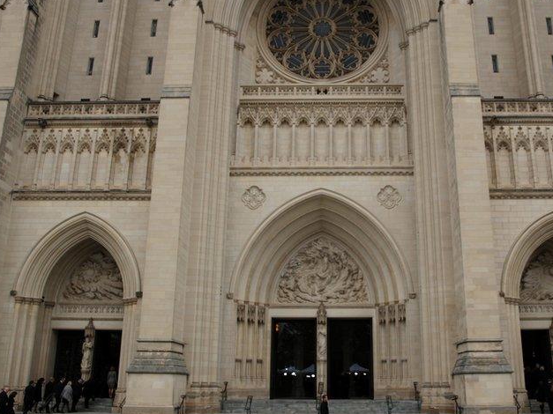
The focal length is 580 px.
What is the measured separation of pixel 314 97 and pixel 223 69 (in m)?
3.38

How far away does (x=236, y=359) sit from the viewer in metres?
19.2

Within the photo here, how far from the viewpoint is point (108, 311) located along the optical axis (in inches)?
782

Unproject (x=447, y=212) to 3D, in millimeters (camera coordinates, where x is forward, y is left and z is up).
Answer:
(17912, -5423, -186)

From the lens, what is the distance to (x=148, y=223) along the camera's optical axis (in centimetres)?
1780

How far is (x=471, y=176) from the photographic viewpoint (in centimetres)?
1668

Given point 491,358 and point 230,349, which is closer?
point 491,358

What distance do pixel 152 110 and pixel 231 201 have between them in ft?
13.6

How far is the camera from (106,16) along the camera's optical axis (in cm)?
2300

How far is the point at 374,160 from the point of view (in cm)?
1998

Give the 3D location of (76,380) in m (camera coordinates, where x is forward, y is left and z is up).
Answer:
(18.76, 6.20, -5.43)

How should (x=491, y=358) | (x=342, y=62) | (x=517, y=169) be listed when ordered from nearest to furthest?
(x=491, y=358)
(x=517, y=169)
(x=342, y=62)

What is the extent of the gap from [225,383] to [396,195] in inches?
327

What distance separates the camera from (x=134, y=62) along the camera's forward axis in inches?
892

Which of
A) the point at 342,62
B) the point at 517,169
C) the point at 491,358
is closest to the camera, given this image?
the point at 491,358

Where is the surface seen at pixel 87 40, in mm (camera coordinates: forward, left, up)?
(22809, 7224, 6441)

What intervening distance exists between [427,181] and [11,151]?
13.7 metres

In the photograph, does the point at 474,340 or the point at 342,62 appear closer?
the point at 474,340

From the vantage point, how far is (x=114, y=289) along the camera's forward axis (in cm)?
2005

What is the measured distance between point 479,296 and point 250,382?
26.5ft

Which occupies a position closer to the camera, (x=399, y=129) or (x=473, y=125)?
(x=473, y=125)

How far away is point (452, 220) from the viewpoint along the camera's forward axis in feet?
57.2

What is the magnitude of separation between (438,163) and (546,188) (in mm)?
3507
